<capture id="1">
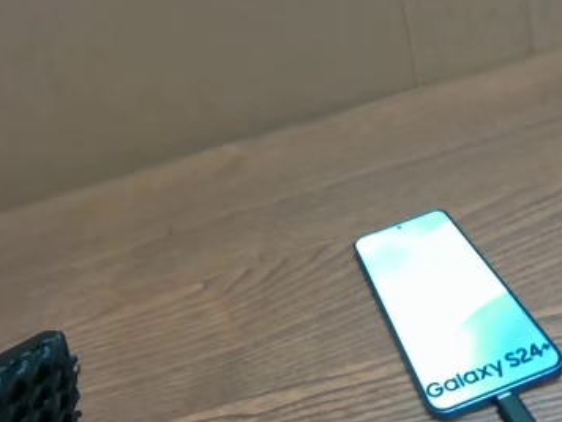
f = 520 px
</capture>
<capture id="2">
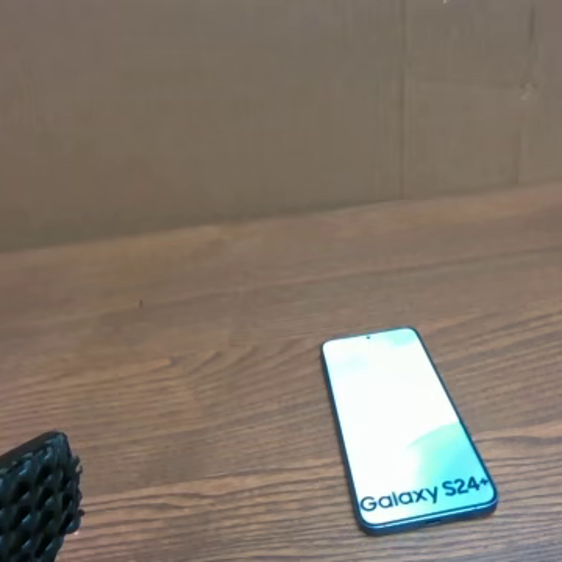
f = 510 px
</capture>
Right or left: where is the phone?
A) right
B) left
A

